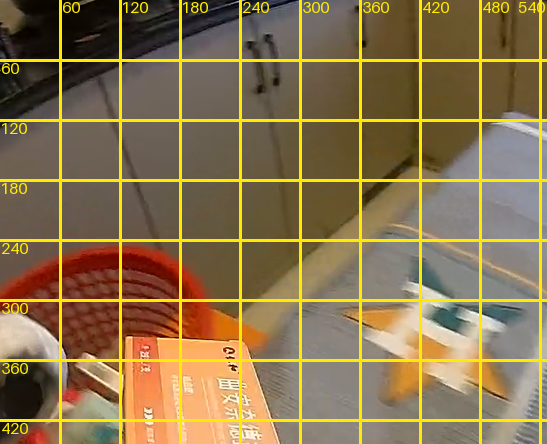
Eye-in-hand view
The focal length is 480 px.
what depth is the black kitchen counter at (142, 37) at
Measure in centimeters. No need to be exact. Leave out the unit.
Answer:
80
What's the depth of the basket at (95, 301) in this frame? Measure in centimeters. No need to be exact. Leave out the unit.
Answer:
36
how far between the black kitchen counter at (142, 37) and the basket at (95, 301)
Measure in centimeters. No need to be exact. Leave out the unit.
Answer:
60
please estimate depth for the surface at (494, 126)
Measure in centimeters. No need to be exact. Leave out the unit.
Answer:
46
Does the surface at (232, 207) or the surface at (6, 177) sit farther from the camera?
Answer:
surface at (232, 207)
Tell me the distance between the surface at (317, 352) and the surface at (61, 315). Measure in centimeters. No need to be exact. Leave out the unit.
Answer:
22
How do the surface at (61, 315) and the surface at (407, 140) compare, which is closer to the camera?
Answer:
surface at (61, 315)
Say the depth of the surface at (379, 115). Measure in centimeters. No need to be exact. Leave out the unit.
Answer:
150
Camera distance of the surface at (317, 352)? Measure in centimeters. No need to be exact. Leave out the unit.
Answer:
24
